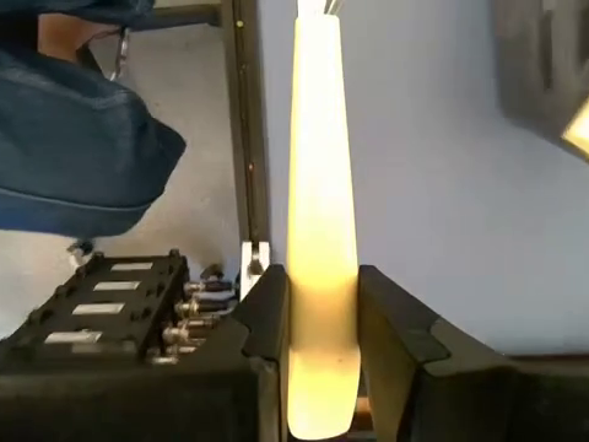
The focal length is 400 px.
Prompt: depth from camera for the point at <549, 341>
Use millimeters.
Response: Depth: 315 mm.

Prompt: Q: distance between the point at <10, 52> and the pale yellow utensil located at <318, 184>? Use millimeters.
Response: It comes to 404 mm.

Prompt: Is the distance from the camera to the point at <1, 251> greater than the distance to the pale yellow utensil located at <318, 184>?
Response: yes

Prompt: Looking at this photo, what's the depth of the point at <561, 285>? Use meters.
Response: That's 0.295 m.

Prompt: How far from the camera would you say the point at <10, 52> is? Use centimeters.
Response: 36.2 cm or so.

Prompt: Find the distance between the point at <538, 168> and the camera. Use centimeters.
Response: Close to 26.2 cm.

